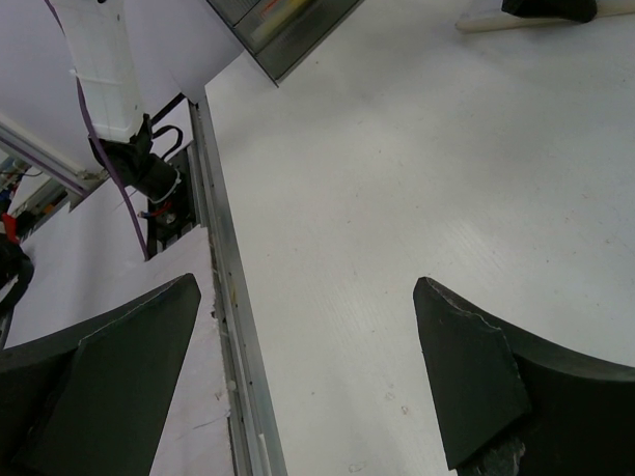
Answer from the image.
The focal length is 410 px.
<question>Between pixel (95, 30) and pixel (358, 307), what's the distance (centimeters)?</question>
<answer>Approximately 39.2cm.</answer>
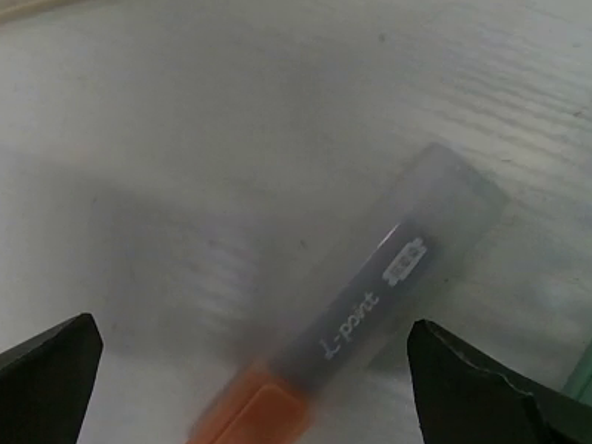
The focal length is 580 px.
<question>Between pixel (111, 136) and pixel (141, 150), what's the distance (centimeters)?</question>
<answer>Approximately 0.9cm.</answer>
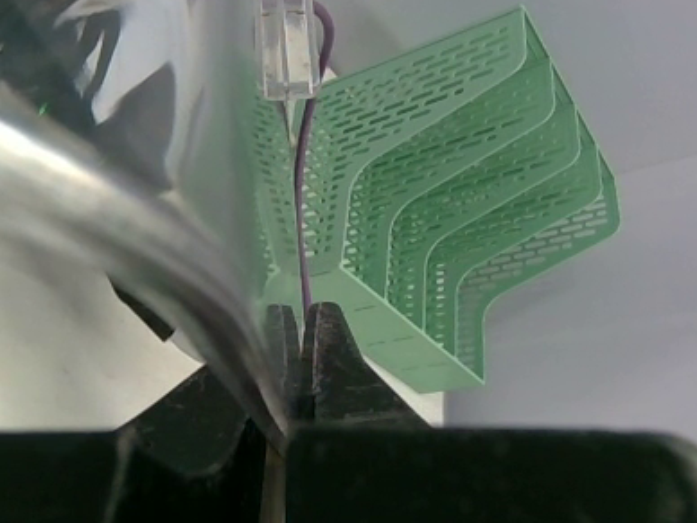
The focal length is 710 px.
<question>Between pixel (340, 187) and pixel (399, 347), what's the distance (centimeters)?</question>
<answer>Approximately 19.6cm.</answer>
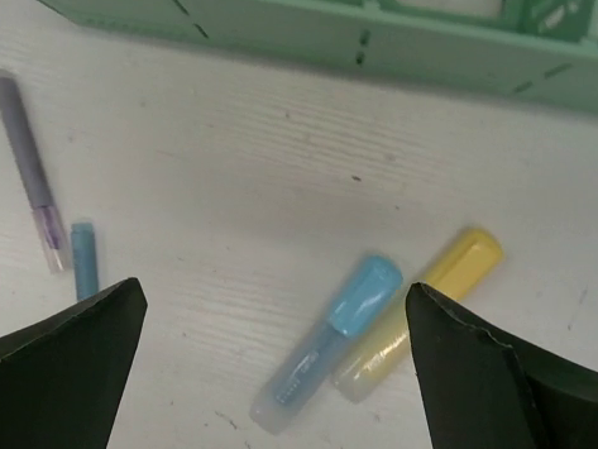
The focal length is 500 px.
<question>Between pixel (240, 386) and pixel (591, 205), what's the distance (centimeters)?</question>
<answer>Approximately 22.1cm.</answer>
